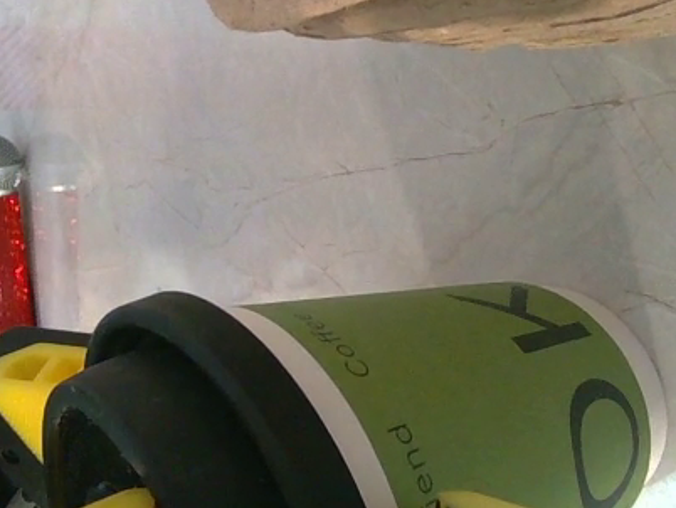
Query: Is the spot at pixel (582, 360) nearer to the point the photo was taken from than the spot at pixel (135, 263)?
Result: yes
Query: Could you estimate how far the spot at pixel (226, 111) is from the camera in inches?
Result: around 11.3 in
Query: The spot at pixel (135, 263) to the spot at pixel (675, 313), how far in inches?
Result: around 12.0 in
